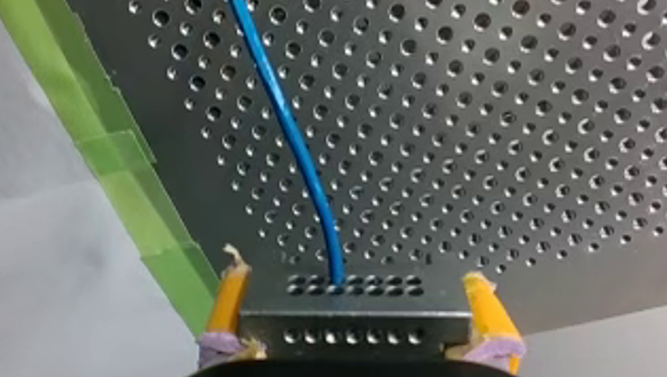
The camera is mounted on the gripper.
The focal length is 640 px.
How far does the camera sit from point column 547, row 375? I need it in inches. 19 in
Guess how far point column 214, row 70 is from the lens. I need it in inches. 14 in
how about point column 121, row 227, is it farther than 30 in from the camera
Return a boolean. false
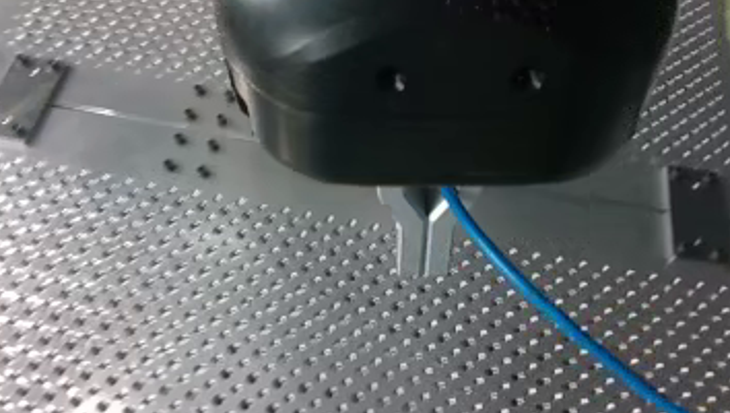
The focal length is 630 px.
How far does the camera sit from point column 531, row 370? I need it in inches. 19 in
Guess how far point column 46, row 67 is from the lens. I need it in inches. 24 in
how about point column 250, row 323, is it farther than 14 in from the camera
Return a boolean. true
